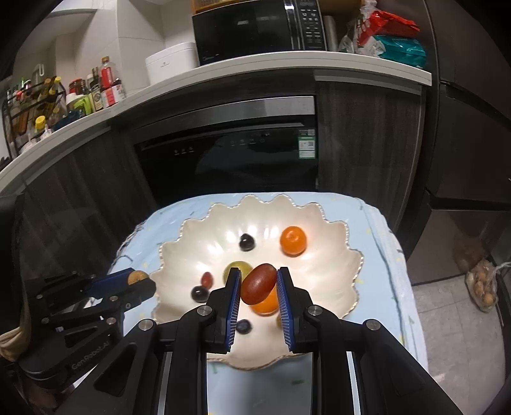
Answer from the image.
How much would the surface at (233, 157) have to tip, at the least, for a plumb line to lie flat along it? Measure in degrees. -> 1
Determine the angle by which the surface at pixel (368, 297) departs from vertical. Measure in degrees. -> 90
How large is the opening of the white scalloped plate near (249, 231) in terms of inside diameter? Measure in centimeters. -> 27
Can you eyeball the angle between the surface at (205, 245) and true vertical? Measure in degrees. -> 40
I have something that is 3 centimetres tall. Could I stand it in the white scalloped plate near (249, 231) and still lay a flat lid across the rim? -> Yes.
